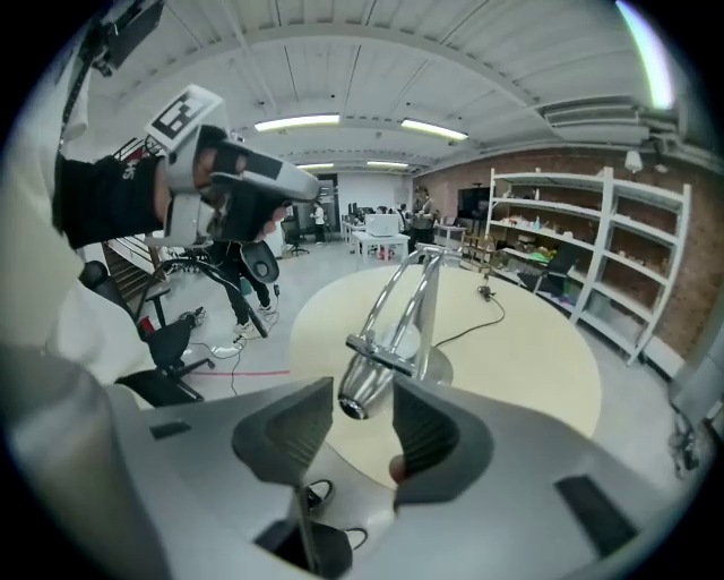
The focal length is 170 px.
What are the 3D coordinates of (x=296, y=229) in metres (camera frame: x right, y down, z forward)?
(-1.840, -1.759, 4.432)

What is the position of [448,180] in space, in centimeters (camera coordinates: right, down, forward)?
(245.3, -320.4, 408.7)

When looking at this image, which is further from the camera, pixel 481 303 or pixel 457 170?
pixel 457 170

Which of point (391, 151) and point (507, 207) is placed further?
point (391, 151)

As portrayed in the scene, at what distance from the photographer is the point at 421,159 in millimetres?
4102

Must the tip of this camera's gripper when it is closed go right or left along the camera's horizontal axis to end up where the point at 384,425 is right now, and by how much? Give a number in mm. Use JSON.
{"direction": "right", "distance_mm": 40}

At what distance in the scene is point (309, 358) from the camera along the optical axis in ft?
1.192

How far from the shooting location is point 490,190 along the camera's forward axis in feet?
8.548

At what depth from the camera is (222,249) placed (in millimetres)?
1217

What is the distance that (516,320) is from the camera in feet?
1.473

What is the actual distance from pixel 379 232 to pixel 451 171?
13.277 ft

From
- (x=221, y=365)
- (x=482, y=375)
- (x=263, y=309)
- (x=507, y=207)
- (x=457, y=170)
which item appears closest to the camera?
(x=482, y=375)

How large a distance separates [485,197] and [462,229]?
3.518 ft

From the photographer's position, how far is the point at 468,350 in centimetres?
36.3

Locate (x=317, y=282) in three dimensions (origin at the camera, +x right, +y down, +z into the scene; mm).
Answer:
(-763, -163, 2795)

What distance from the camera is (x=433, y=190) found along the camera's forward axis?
4.831m

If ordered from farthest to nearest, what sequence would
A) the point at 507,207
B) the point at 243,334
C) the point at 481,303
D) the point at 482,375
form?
the point at 507,207 → the point at 243,334 → the point at 481,303 → the point at 482,375

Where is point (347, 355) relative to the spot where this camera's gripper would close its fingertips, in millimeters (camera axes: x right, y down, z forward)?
(-27, 88, 264)

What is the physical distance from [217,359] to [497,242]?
428.4 centimetres

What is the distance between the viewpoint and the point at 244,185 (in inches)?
4.94

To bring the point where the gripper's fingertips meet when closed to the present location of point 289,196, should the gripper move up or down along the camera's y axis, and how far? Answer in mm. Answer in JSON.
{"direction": "up", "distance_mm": 149}

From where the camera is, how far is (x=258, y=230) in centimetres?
17.4

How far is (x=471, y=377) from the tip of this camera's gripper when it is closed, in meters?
0.323

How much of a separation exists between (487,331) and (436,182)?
19.221 feet

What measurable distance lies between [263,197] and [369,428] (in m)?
0.339

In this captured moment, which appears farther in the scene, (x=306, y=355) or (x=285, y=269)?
(x=285, y=269)

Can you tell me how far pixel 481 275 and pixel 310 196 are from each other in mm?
918
